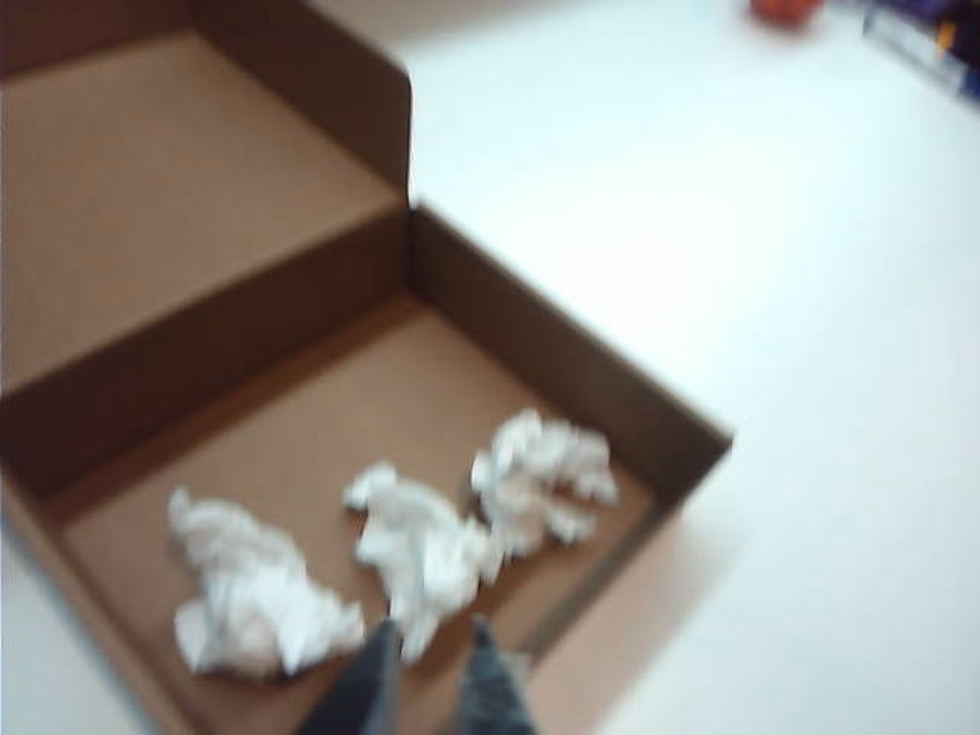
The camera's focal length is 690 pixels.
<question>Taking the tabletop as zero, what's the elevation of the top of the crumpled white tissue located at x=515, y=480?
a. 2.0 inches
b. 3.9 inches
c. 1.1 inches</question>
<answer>a. 2.0 inches</answer>
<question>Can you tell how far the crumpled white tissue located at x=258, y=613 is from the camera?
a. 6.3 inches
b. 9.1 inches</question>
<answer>b. 9.1 inches</answer>
